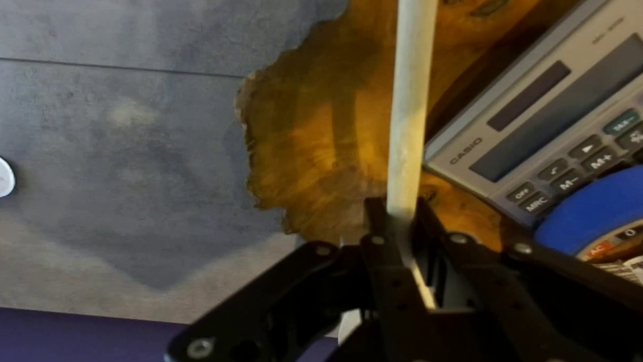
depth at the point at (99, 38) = 20.9 centimetres.
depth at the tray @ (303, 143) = 18.1 centimetres.
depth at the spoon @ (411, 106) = 13.4 centimetres.
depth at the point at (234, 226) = 27.6 centimetres.
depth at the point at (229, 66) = 21.2 centimetres.
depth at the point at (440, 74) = 18.3 centimetres.
